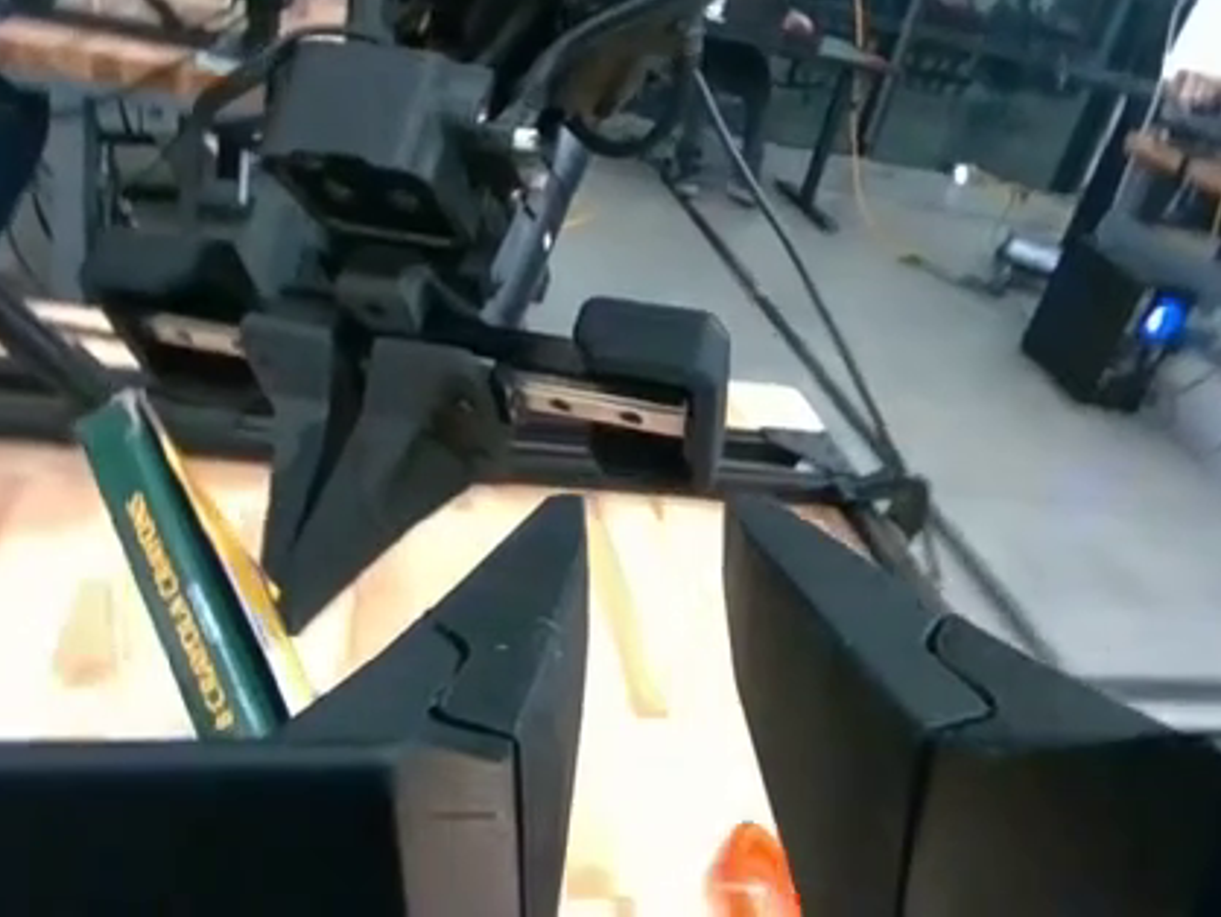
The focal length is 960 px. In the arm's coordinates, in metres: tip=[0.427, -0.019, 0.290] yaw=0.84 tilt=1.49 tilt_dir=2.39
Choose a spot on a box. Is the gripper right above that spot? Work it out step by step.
Box: at (179, 594)
Where the gripper would land: below the image
Gap right in the image ≈ -0.067 m
Gap up in the image ≈ 0.027 m
Image right, in the arm's axes = (cos(yaw), sin(yaw)) = (cos(0.84), sin(0.84)) = (0.667, 0.745)
Image up, in the arm's axes = (-sin(yaw), cos(yaw)) = (-0.745, 0.667)
Move = gap right · image right + gap up · image up = -0.067 · (0.667, 0.745) + 0.027 · (-0.745, 0.667) = (-0.065, -0.032) m
Goal = tip + move = (0.427, -0.019) + (-0.065, -0.032) = (0.362, -0.051) m
Distance to move = √((-0.065)² + (-0.032)²) = 0.072 m
Lined up (within 0.02 m)? 0.072 ≥ 0.02, so no
